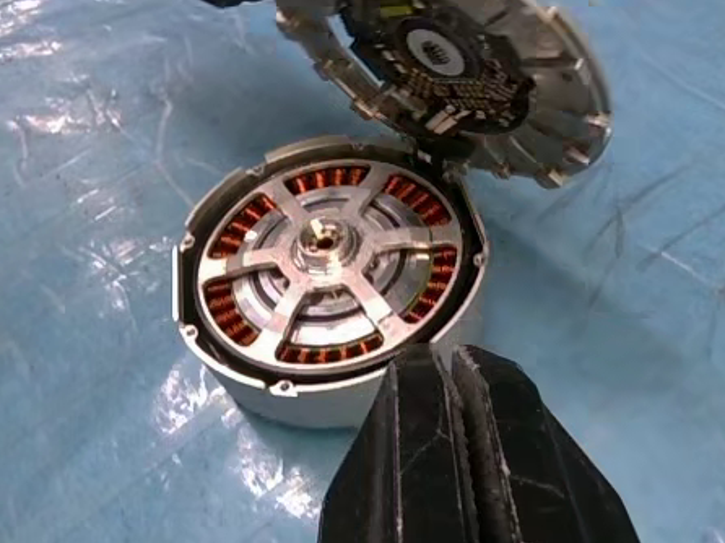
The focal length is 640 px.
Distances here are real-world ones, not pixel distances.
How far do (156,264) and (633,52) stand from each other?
21.2 centimetres

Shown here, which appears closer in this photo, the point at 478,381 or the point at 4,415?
the point at 478,381

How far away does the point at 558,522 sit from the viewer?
0.061m

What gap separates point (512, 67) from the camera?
149 mm

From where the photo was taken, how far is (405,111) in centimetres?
19.1

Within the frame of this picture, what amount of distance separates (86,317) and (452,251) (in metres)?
0.131

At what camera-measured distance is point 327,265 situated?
181mm

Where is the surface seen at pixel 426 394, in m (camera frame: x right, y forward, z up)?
(0.008, 0.080, -0.015)

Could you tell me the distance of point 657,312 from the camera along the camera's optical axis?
19.3cm

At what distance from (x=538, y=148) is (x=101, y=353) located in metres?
0.153

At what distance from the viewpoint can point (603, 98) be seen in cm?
14.0

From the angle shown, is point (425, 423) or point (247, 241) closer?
point (425, 423)

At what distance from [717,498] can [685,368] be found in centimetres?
3.7

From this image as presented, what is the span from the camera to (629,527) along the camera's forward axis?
6.5 cm

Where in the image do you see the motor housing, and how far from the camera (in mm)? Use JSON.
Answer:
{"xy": [332, 277], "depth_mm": 179}

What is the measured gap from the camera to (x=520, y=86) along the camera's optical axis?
0.502 feet

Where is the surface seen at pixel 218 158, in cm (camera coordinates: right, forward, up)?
(-5.9, 26.7, 4.6)

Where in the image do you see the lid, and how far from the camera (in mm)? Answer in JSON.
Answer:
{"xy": [438, 39], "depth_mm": 155}

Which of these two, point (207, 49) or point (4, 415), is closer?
point (4, 415)
